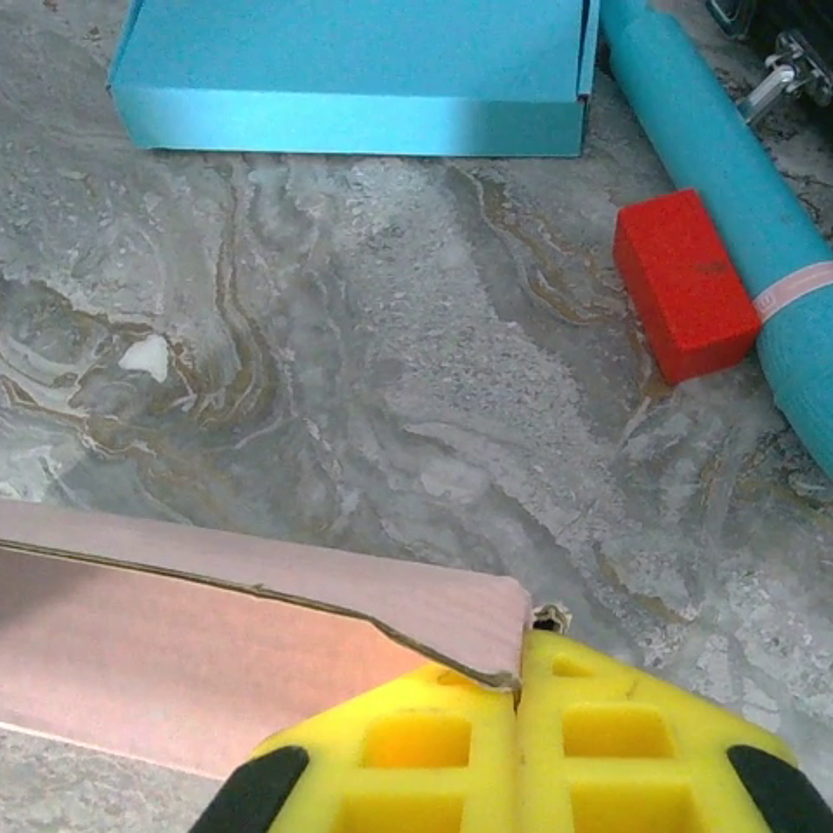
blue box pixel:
353,78
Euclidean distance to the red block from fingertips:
16.9 centimeters
